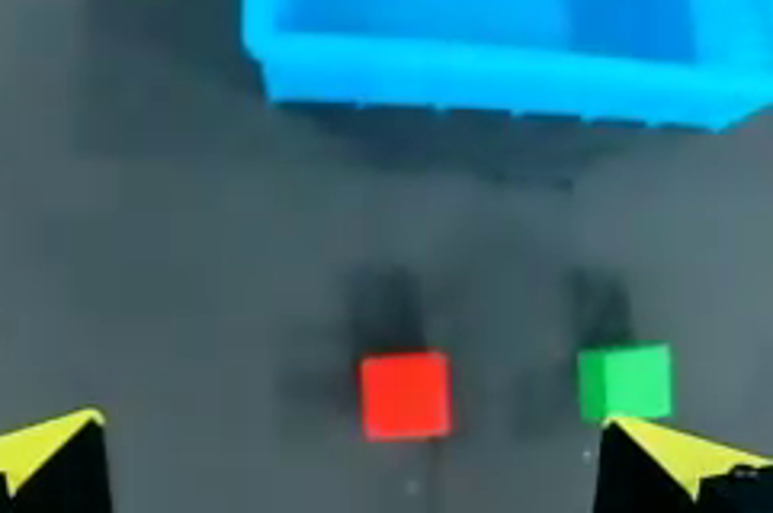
### If the image's left-right axis were reversed, which side of the red cube seen at (x=405, y=386) would the green cube seen at (x=627, y=383) be on: right or left?
Left.

### With x increasing to the right across the image, is the x-coordinate of the green cube seen at (x=627, y=383) greater than that of the red cube seen at (x=405, y=386)?
Yes.

